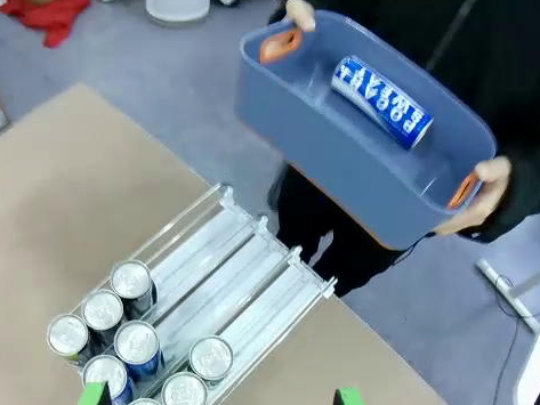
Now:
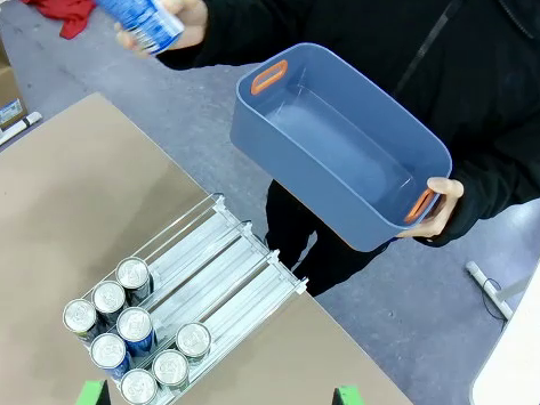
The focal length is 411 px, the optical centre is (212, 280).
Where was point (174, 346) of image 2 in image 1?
[186, 367]
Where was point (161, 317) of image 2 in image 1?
[168, 333]
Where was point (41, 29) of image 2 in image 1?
[23, 38]
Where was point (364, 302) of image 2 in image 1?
[376, 307]
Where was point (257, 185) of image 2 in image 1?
[257, 190]
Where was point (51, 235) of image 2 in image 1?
[35, 242]
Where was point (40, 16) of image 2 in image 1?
[22, 26]
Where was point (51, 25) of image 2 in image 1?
[34, 35]
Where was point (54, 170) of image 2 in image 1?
[36, 169]
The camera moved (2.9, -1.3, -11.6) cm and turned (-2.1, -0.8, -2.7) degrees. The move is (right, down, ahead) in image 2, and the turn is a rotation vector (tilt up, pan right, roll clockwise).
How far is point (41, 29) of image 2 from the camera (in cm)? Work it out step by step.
In image 1: (23, 38)
Lens distortion: too large to triangulate
Depth by eye: about 217.6 cm
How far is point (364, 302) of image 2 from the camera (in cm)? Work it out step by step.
In image 1: (376, 307)
Lens distortion: too large to triangulate
Depth by eye: about 176.3 cm
